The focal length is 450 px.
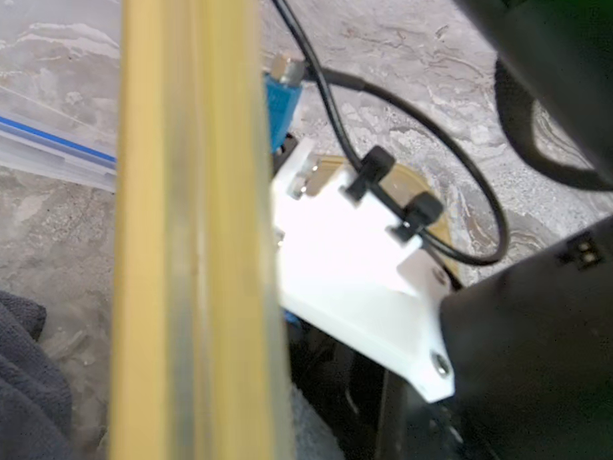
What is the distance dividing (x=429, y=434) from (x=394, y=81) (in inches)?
11.59

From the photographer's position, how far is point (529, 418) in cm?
11.5

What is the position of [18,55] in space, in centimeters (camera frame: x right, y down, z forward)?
(-14.8, -8.6, 20.4)

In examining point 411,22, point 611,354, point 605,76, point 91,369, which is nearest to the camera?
point 605,76

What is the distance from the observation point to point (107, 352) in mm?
186

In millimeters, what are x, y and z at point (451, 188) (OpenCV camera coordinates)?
(94, -27, 355)

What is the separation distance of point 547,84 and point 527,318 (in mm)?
55

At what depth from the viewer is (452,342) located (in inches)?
5.00

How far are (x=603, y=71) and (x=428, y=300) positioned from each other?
67 millimetres

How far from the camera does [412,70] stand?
14.93 inches

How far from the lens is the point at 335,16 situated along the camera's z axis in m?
0.35

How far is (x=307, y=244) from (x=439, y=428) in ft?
0.16

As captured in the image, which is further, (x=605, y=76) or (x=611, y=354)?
(x=611, y=354)

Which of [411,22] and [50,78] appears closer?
[50,78]

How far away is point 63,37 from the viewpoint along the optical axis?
222 mm

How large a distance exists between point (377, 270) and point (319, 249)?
0.054 feet

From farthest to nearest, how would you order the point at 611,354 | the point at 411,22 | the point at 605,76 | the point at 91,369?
the point at 411,22 → the point at 91,369 → the point at 611,354 → the point at 605,76

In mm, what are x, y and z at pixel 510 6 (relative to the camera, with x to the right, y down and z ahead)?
(29, -31, 78)

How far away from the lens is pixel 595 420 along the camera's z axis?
109mm

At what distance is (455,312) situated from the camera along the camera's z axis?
13.0 centimetres

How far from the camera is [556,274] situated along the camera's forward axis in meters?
0.12

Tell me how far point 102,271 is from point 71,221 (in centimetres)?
2.7

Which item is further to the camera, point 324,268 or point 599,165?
point 324,268
